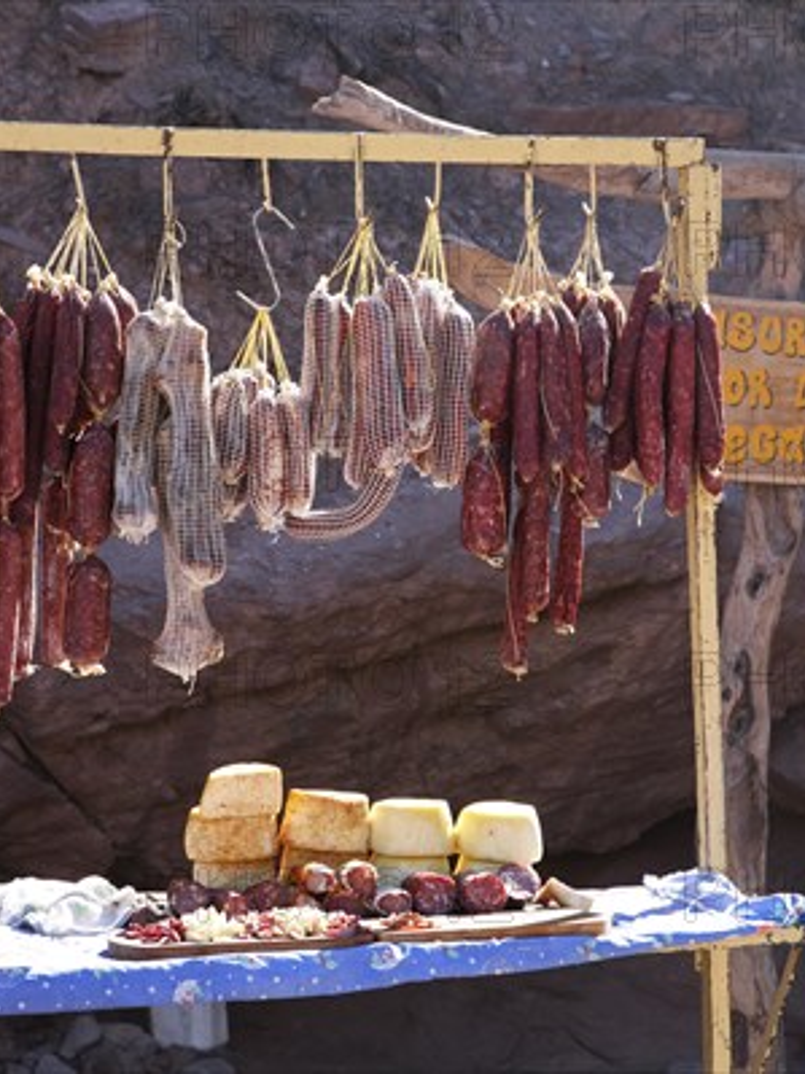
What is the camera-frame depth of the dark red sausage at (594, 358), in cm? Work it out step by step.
Opposite edges: (589, 298), (600, 405)
Physical span parallel to the image plane ≈ 29.0 cm
Span in pixels = √((600 − 589)² + (405 − 298)²) = 108 px
Focal length ≈ 2320 px
Distance from the camera = focal length × physical span ÷ span in pixels = 2320 × 29.0 ÷ 108 = 623.0 cm
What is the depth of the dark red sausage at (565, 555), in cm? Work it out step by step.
Opposite edges: (575, 494), (561, 636)
Physical span parallel to the image plane ≈ 39.8 cm
Span in pixels = √((575 − 561)² + (636 − 494)²) = 143 px
Distance from the camera = focal length × physical span ÷ span in pixels = 2320 × 39.8 ÷ 143 = 645.7 cm
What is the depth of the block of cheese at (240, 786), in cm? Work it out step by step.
Opposite edges: (202, 790), (283, 790)
Physical span parallel to the image plane ≈ 21.6 cm
Span in pixels = 283 − 202 = 81 px
Distance from the camera = focal length × physical span ÷ span in pixels = 2320 × 21.6 ÷ 81 = 618.7 cm
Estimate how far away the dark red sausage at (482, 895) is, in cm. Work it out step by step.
Opposite edges: (457, 894), (508, 894)
Physical span parallel to the image plane ≈ 13.5 cm
Span in pixels = 508 − 457 = 51 px
Distance from the camera = focal length × physical span ÷ span in pixels = 2320 × 13.5 ÷ 51 = 614.1 cm
